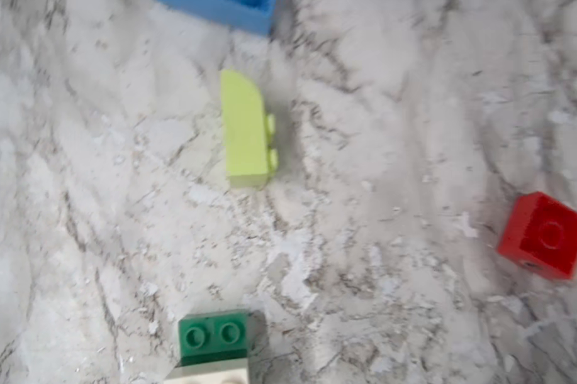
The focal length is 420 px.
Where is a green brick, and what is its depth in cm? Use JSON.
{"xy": [212, 334], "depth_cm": 19.7}
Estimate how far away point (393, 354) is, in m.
0.224
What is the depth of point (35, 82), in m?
0.222
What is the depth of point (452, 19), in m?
0.244
